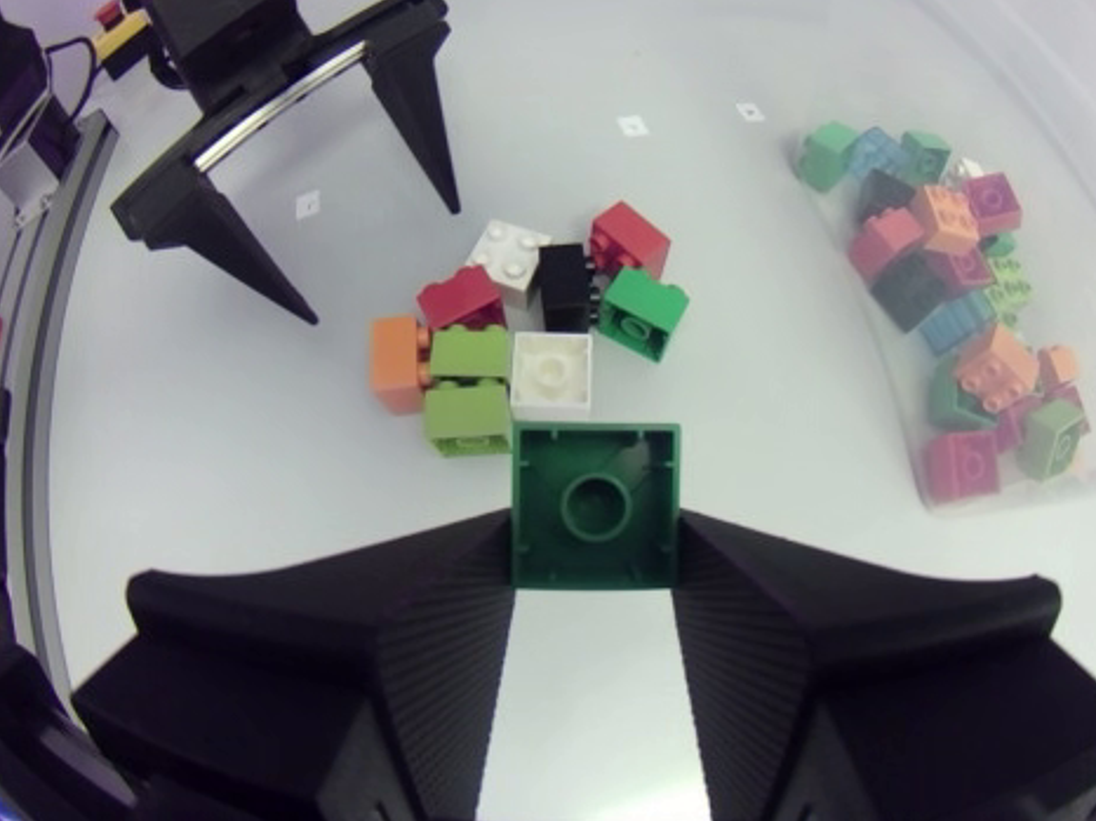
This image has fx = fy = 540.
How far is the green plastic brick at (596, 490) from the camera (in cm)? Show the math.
Actual span ≈ 3.3 cm
Endpoints: (596, 424), (596, 589)
Span in the image = 589 - 424 = 165 px
Distance from the camera = focal length * actual span / span in the image = 540 * 3.3 / 165 = 10.8 cm
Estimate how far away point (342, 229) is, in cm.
26.0
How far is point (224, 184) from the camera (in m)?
0.27
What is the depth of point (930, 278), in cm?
19.8
